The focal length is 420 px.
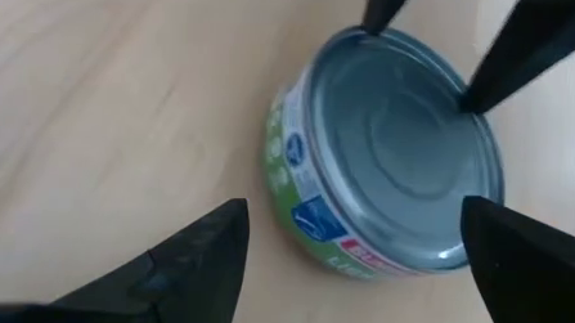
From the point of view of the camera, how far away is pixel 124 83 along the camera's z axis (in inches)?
5.29

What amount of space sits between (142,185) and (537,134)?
0.21 meters

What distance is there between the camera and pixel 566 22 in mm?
146

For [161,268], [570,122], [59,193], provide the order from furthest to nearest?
[570,122]
[59,193]
[161,268]

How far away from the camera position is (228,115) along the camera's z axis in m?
0.15

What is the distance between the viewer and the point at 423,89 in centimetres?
15.6

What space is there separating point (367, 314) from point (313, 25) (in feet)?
0.38

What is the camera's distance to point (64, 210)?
11.8 centimetres

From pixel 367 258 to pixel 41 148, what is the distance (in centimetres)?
9.9

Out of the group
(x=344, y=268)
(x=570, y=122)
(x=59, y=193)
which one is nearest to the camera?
(x=59, y=193)

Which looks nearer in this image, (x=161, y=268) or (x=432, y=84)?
(x=161, y=268)

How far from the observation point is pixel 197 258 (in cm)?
7.7

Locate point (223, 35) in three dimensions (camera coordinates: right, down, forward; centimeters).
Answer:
(-2.4, -4.7, 15.5)

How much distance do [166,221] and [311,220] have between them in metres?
0.04

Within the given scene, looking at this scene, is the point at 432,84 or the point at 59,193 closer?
the point at 59,193

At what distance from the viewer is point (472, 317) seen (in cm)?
17.1

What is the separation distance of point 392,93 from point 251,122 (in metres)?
0.05

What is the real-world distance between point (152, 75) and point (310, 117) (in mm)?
55

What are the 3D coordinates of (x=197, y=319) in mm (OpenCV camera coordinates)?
(-16, 29, 78)

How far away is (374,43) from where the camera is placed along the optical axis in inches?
5.97

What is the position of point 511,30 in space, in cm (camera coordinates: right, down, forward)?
(9.0, -5.2, 16.0)

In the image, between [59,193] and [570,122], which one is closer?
[59,193]

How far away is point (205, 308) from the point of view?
8.1 centimetres
